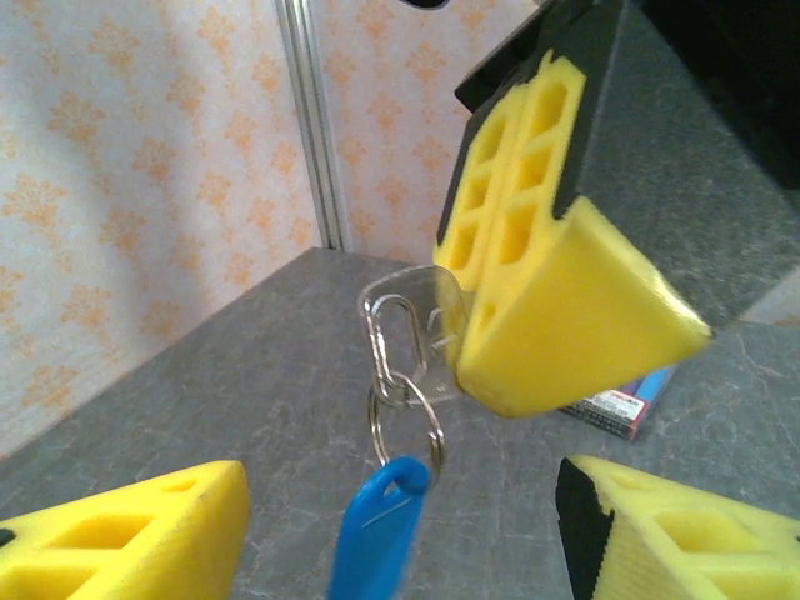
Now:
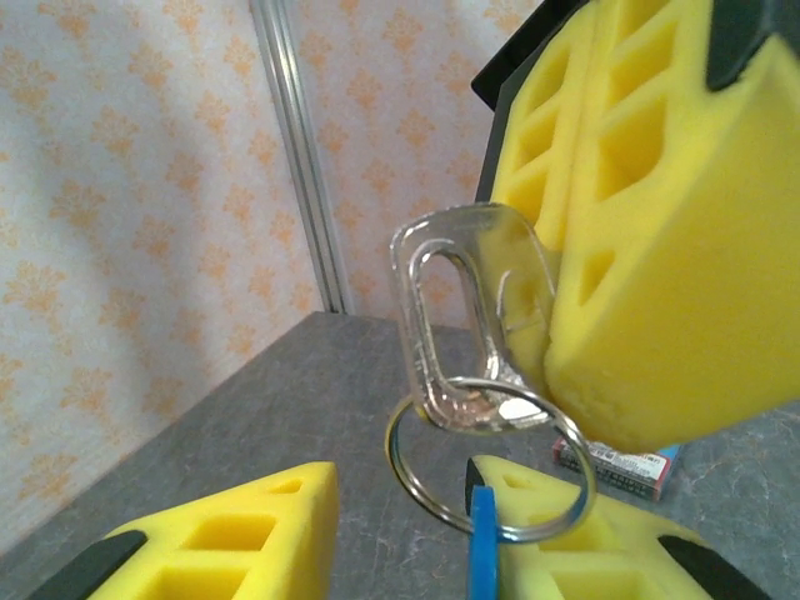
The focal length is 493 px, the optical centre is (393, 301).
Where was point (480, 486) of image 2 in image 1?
on the gripper
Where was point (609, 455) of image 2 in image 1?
[591, 396]
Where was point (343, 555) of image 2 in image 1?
[331, 473]
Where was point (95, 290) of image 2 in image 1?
[95, 209]
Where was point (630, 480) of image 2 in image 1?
[608, 419]
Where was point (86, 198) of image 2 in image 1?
[86, 112]
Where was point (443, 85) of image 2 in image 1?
[457, 17]
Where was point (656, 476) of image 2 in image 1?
[633, 417]
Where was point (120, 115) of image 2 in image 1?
[120, 26]
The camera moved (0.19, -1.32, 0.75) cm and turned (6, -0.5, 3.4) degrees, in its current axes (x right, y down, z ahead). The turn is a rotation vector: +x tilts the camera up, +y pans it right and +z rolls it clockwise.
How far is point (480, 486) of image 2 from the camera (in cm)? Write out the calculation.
Match in image 1: it moves with the camera, so can't triangulate
Depth ≈ 7.7 cm
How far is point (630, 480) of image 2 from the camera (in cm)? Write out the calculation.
Match in image 1: (608, 419)
Lens distortion: small
Without the rotation = (608, 419) rotated by (-6, 0.5, -3.4) degrees = (628, 462)
Parallax in y = 462 - 480 = -18 px
Pixels from centre = 462 - 301 = 161 px
Depth = (focal length × move down - pixels from centre × move ahead) / parallax = (493 × (-1.32) - 161 × 0.75) / (-18) = (-650.76 - 120.75) / (-18) = -771.51 / (-18) = 42.9 cm
